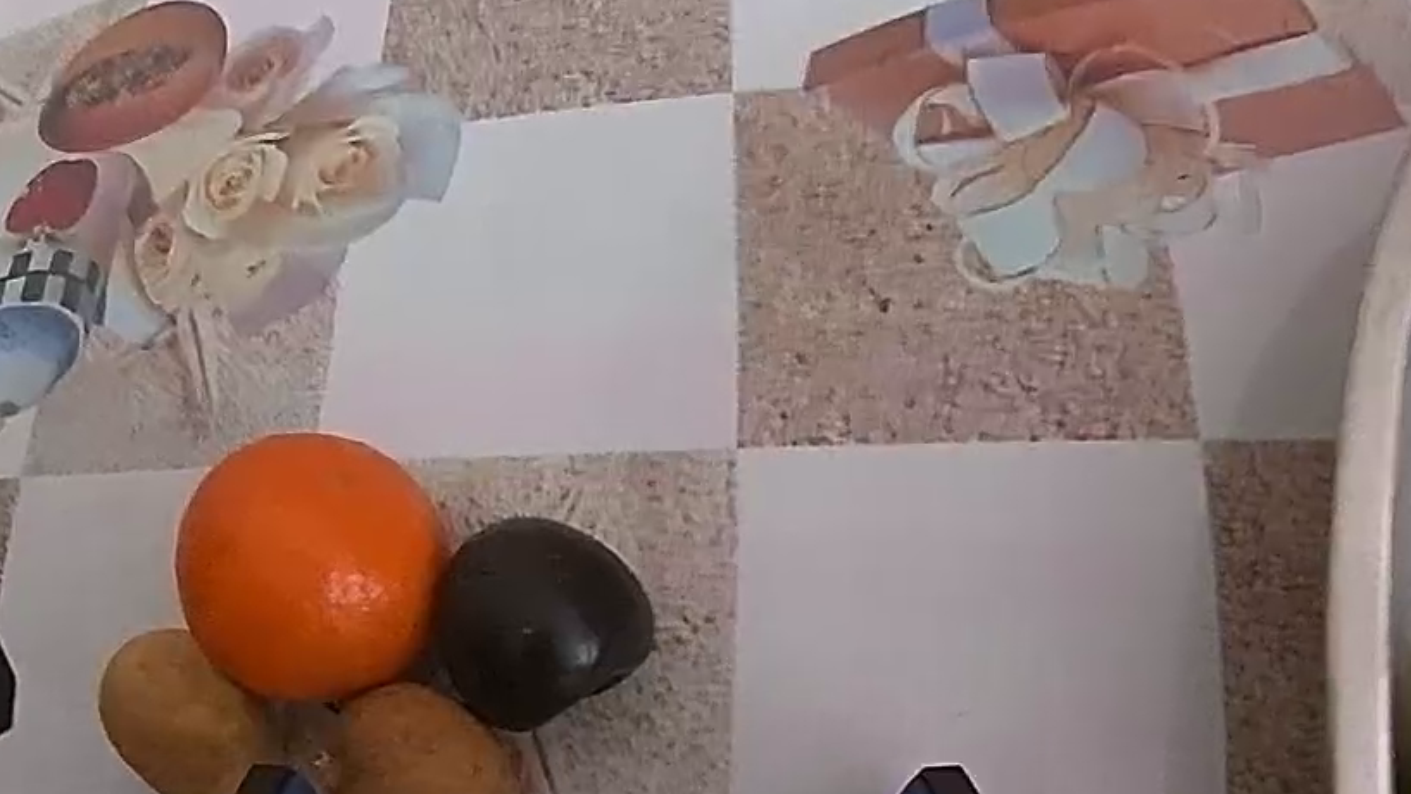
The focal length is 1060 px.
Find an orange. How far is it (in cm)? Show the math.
Pixel: (311, 551)
Opposite edges: (311, 434), (311, 699)
Apparent size = 699 - 434 = 265 px
Actual size ≈ 3.3 cm
Depth = focal length * actual size / apparent size = 1060 * 3.3 / 265 = 13.2 cm
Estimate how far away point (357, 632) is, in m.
0.125
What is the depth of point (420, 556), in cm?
12.9
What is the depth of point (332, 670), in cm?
12.6
